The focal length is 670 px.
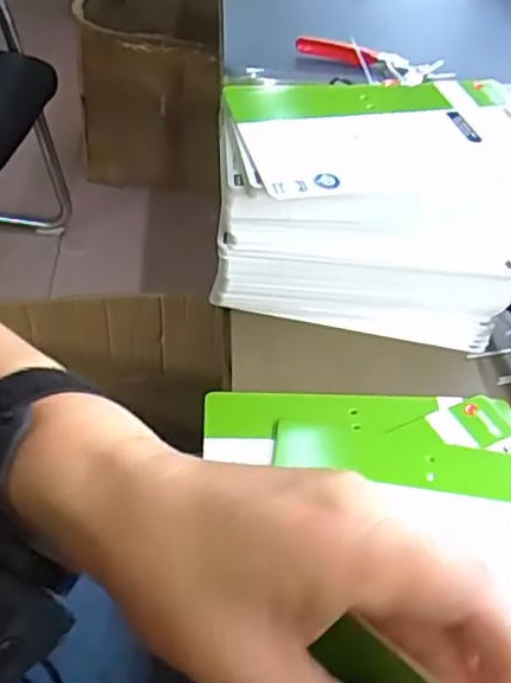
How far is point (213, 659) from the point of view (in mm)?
171

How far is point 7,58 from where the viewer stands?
4.034 ft

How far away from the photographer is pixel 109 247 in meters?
1.709

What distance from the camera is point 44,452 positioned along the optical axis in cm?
20.4

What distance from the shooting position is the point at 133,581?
0.178 m

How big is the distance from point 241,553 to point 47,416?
0.273ft

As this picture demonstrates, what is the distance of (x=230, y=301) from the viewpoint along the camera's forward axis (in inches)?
16.54

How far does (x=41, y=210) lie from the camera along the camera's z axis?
5.104 ft

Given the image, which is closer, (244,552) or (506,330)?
(244,552)

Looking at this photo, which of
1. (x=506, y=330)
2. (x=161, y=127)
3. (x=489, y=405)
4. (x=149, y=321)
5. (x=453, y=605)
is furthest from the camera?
(x=161, y=127)

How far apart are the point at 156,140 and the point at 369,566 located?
5.105ft

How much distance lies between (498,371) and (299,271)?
14.2 centimetres

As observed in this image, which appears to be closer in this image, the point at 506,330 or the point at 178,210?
the point at 506,330

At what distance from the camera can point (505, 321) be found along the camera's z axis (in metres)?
0.434

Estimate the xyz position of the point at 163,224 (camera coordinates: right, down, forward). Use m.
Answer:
(-0.230, -0.294, 1.688)

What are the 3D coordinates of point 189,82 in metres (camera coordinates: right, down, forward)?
(-0.145, -0.574, 1.495)

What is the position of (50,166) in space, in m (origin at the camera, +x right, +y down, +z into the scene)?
(-0.448, -0.383, 1.479)

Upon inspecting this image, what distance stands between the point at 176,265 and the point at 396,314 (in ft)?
4.385

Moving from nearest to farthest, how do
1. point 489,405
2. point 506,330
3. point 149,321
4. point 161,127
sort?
point 489,405 → point 506,330 → point 149,321 → point 161,127

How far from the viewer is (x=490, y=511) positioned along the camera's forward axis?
0.337 m

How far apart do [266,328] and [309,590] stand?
0.278 m

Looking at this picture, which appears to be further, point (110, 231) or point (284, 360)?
point (110, 231)

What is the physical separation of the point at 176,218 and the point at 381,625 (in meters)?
1.561
